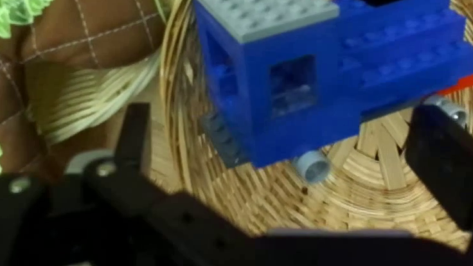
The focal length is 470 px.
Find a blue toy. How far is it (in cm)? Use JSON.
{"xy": [320, 63], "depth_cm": 15.0}
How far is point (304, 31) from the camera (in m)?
0.142
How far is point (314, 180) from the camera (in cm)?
16.6
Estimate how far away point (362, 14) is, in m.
0.167
